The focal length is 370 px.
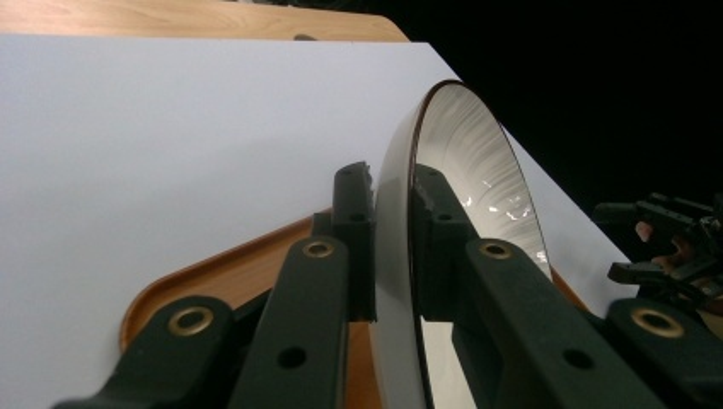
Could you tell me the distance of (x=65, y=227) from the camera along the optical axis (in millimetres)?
213

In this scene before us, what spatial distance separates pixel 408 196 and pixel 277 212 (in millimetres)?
211

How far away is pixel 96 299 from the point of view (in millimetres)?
200

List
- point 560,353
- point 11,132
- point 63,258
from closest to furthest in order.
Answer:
point 560,353
point 63,258
point 11,132

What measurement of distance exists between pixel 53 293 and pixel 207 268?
0.249 feet

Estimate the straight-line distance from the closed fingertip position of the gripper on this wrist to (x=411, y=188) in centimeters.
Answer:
1.3

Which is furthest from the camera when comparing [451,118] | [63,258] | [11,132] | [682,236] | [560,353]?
[682,236]

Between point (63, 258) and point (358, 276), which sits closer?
point (358, 276)

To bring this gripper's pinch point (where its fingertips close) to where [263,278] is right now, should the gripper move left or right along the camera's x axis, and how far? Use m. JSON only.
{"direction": "left", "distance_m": 0.072}

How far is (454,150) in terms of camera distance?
0.19 meters

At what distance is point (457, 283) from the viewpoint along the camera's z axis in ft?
0.27

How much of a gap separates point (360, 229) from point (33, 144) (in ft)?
0.84

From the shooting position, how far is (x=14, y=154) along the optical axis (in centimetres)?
22.3

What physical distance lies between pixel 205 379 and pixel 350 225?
4.4 cm

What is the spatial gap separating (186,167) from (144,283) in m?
0.10

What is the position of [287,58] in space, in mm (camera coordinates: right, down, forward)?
(-85, -167, 422)

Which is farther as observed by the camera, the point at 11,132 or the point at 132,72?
the point at 132,72

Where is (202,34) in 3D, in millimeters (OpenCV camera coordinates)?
(-177, -188, 407)

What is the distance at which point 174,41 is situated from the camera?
34.9cm

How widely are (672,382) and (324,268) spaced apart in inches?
2.17

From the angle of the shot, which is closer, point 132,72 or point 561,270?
point 132,72

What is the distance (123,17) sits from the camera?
1.193 feet

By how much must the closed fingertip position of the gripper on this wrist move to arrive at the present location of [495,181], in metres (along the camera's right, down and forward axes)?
(0.069, -0.008, 0.097)

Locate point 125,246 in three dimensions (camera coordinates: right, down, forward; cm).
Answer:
(-14.3, 2.5, 22.3)

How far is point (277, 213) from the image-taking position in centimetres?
29.1

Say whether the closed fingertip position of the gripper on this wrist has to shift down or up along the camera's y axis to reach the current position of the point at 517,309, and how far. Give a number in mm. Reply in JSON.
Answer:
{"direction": "down", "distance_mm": 22}

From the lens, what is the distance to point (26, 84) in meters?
0.25
